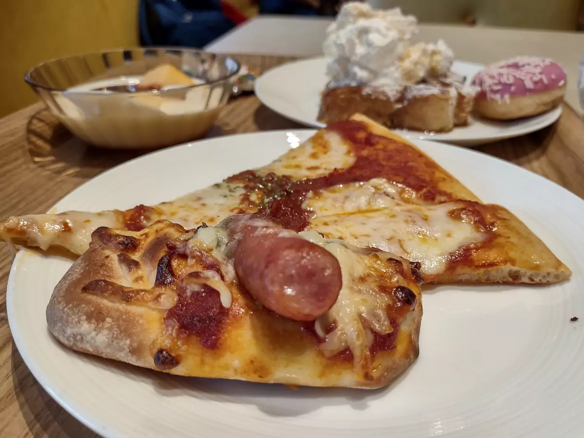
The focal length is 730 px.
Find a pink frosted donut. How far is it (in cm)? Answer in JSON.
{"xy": [519, 87], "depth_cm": 42.9}
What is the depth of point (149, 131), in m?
0.39
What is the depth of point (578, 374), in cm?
23.9
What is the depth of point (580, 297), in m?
0.27
